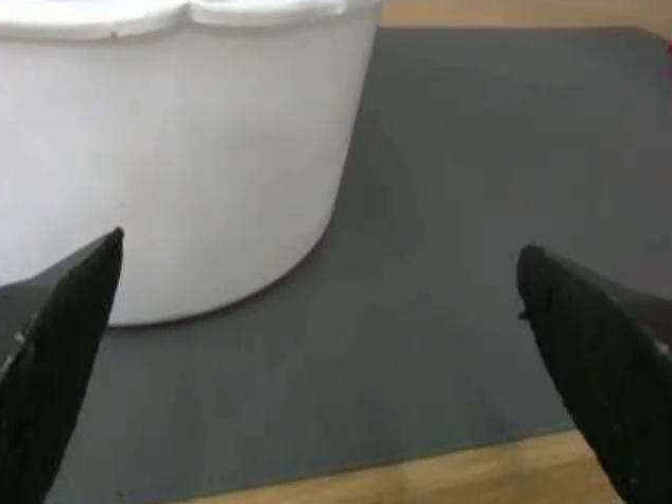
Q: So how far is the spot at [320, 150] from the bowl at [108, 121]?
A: 8.2 cm
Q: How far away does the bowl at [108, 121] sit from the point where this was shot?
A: 14.3 cm
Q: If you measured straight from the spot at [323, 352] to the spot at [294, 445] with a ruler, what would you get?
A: 3.7 cm
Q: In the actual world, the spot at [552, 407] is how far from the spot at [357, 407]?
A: 7.1 cm
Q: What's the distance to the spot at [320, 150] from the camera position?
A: 20.1 cm
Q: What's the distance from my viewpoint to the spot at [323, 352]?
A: 19.6 cm
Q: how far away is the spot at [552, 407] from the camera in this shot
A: 19.4 cm
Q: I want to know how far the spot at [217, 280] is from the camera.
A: 19.1 cm
